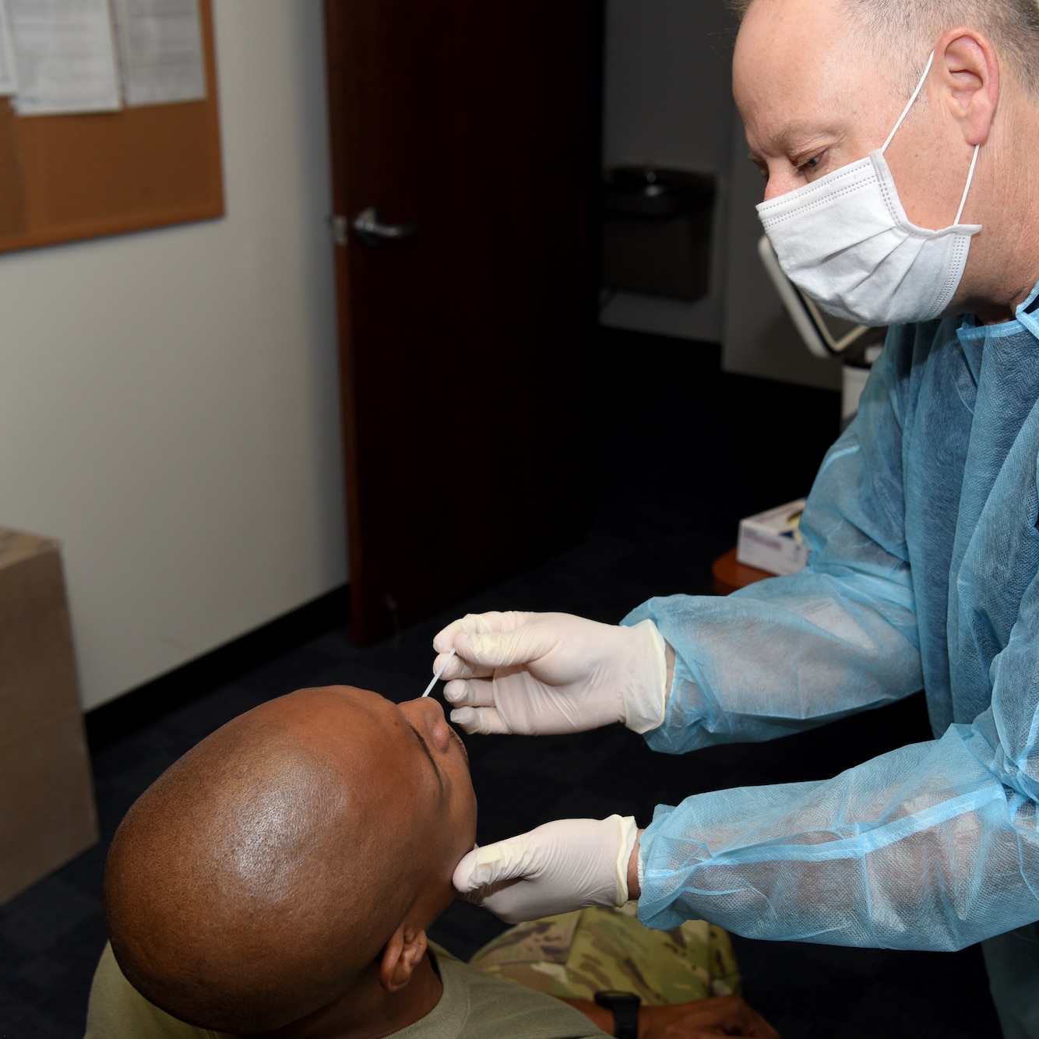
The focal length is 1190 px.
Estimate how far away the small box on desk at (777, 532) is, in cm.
174.3
